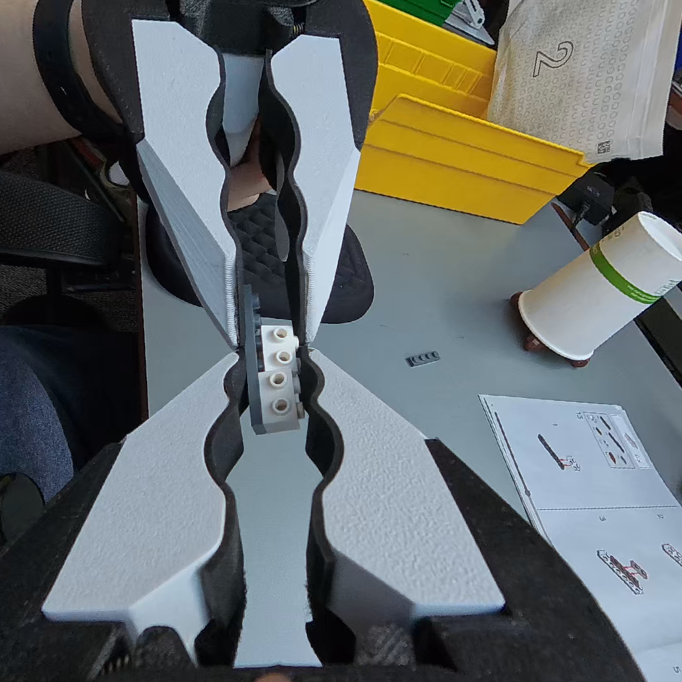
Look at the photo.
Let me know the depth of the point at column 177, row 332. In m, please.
The camera is 0.290 m from the point at column 177, row 332.
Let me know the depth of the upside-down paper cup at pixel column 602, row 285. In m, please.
The camera is 0.418 m from the upside-down paper cup at pixel column 602, row 285.
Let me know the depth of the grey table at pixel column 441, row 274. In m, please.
The camera is 0.478 m from the grey table at pixel column 441, row 274.
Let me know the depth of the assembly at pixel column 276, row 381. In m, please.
The camera is 0.125 m from the assembly at pixel column 276, row 381.
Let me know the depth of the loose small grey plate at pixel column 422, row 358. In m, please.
The camera is 0.383 m from the loose small grey plate at pixel column 422, row 358.
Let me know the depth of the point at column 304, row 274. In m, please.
The camera is 0.134 m from the point at column 304, row 274.
